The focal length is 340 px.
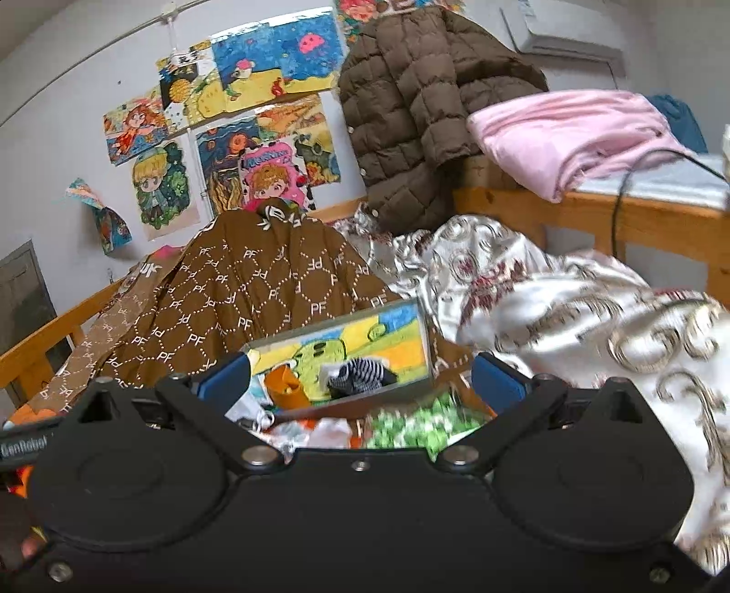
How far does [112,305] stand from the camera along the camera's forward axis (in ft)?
2.791

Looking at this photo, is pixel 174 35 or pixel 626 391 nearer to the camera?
pixel 626 391

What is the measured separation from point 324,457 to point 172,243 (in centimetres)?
138.1

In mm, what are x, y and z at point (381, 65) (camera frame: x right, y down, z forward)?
(30, -580, 744)

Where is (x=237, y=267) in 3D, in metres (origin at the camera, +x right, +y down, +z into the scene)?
(-0.325, -0.049, 0.789)

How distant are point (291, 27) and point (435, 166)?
3.321ft

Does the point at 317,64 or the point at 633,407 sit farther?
the point at 317,64

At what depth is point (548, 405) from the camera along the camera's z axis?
7.2 centimetres

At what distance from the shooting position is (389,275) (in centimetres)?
78.1

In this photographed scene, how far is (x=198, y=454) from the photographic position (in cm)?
5.2

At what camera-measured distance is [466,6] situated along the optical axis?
1091 mm

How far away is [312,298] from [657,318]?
23.98 inches

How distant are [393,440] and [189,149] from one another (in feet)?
4.209

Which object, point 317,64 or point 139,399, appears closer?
point 139,399

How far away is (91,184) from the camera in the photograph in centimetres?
104.6

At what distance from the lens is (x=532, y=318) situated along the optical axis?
13.37 inches

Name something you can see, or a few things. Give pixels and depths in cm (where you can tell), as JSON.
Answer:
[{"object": "striped sock", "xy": [360, 372]}, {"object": "shallow grey tray", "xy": [429, 340], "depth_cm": 49.7}, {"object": "orange cup", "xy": [283, 388]}]

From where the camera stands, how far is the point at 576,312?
0.994ft
